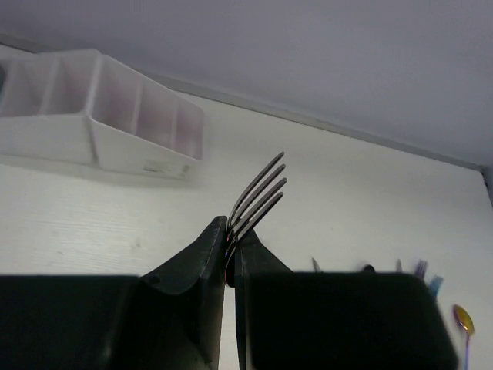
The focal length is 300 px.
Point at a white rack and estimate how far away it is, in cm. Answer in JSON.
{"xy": [79, 84], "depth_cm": 37.5}
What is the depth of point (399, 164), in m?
0.68
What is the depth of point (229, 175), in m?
0.52
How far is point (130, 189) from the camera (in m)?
0.45
